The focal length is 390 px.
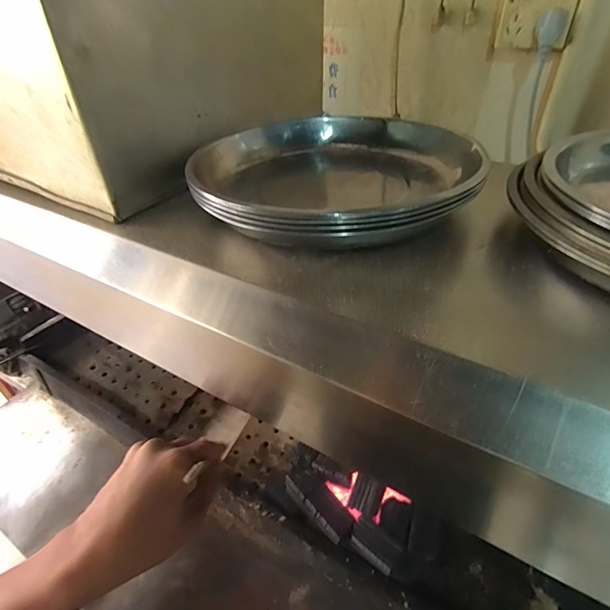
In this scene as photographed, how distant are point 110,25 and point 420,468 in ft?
2.083

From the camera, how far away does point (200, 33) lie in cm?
30.8

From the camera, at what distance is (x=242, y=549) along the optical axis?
26.85 inches

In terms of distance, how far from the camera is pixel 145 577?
2.151ft

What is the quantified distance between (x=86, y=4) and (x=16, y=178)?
19.0 cm

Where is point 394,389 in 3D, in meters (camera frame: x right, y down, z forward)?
(0.045, 0.042, 0.192)

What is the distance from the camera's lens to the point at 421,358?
18.9 centimetres

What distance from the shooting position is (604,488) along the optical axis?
0.503 feet

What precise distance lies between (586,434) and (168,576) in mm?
734

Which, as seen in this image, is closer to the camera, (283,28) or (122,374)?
(283,28)

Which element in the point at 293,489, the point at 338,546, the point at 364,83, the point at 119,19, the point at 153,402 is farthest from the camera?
the point at 153,402

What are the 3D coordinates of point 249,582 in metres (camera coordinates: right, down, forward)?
(-0.094, 0.467, 0.651)

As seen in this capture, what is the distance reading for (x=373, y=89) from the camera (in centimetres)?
68.2

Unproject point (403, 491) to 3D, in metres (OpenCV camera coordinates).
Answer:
(0.148, 0.282, 0.584)

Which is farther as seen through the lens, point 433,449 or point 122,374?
point 122,374

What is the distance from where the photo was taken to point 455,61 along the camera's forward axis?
597 mm

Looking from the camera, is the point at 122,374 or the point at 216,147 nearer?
the point at 216,147

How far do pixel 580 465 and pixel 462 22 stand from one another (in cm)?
63.5

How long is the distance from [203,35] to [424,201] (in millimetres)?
237

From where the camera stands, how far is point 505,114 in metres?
0.594

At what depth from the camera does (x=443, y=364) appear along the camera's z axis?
185 millimetres

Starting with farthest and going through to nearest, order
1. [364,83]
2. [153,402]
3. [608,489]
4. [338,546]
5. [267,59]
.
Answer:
[153,402], [364,83], [338,546], [267,59], [608,489]

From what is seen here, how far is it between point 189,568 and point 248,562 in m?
0.103
